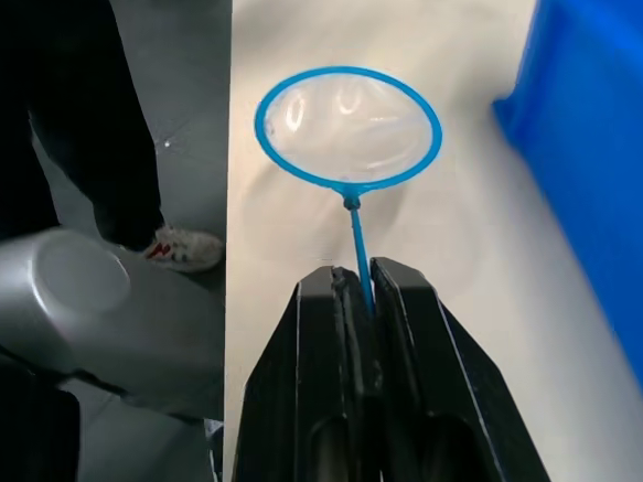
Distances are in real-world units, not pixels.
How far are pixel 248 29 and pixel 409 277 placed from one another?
1.113ft

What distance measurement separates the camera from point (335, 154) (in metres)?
0.17

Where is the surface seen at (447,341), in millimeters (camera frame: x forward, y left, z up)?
(65, -19, -15)

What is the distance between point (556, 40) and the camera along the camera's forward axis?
7.29 inches

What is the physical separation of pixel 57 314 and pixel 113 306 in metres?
0.04

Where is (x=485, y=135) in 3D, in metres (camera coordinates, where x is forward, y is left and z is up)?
(0.245, -0.095, 0.061)

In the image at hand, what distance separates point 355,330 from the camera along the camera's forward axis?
0.07m

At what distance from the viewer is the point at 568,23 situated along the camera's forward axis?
0.566 ft

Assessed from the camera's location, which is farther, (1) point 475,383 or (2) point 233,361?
(2) point 233,361

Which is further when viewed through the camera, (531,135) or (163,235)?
(163,235)

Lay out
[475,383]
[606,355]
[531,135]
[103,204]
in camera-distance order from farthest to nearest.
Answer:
[103,204] > [531,135] > [606,355] > [475,383]

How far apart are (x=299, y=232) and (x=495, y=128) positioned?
133mm

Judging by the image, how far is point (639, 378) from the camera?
0.524 ft

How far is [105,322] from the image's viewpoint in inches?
10.83

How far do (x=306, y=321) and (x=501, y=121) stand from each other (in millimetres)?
226

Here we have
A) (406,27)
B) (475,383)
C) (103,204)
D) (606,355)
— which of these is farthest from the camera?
(103,204)

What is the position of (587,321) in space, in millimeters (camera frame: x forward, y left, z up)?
(168, -106, -32)

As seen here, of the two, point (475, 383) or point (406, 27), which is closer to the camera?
point (475, 383)

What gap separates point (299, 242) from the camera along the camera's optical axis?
206 millimetres

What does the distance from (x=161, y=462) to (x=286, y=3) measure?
30.42 inches

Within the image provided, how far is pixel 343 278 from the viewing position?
8.2 centimetres

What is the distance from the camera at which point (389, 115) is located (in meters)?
0.18

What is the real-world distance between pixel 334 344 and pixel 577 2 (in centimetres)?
17.8
